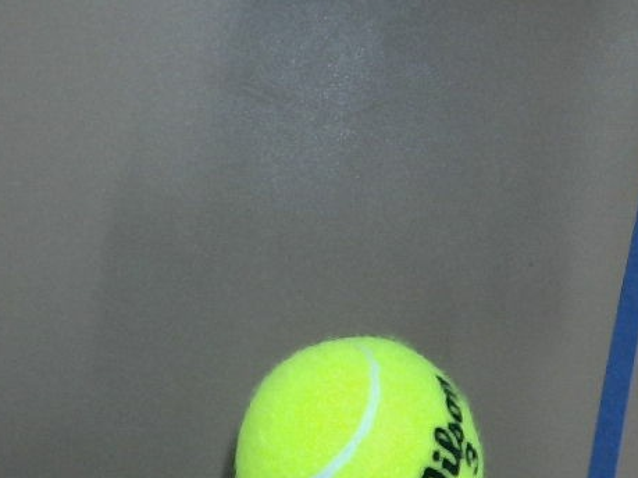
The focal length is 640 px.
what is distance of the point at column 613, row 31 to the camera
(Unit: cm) 24 centimeters.
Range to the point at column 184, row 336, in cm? 21 centimeters.
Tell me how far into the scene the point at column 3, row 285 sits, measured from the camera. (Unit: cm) 20 centimeters.
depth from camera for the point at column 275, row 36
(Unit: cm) 22 centimeters.
